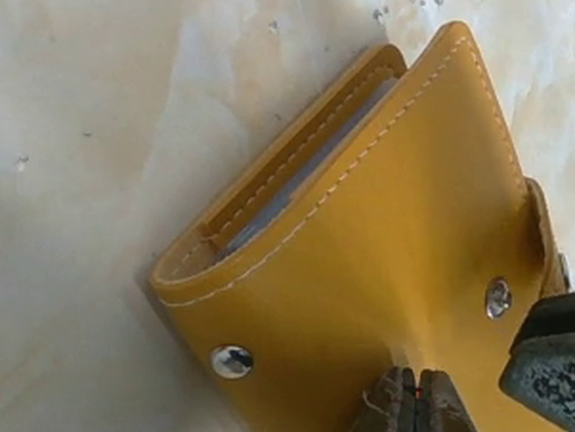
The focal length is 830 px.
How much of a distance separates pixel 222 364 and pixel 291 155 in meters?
0.04

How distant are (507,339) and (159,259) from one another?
79 millimetres

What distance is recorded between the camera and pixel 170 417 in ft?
0.43

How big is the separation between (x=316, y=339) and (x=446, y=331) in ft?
0.11

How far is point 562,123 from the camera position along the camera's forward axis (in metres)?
0.22

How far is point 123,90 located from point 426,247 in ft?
0.19

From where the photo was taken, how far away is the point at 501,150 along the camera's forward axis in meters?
0.16

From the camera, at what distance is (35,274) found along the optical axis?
11.6 centimetres

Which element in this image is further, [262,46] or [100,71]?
[262,46]

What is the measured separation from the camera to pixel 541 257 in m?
0.18

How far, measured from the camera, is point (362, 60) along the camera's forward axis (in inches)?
6.27

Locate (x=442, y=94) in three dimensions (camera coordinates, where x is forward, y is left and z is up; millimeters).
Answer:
(148, -28, 22)

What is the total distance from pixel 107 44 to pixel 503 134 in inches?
3.11

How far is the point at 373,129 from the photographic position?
0.14 m

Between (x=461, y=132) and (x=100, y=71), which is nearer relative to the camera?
(x=100, y=71)

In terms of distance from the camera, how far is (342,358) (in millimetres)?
136

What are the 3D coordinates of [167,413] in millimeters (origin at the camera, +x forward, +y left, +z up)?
(132, 18, -31)

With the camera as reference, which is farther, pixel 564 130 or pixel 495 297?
pixel 564 130

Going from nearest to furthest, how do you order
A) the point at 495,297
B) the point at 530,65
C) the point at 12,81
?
the point at 12,81 → the point at 495,297 → the point at 530,65

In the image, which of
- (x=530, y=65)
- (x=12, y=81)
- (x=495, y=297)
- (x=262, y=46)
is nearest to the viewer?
(x=12, y=81)

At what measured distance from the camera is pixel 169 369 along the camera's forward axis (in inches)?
5.20

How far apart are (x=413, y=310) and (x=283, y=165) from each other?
35mm

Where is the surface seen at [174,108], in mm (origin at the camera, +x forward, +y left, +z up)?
(132, 17, 16)
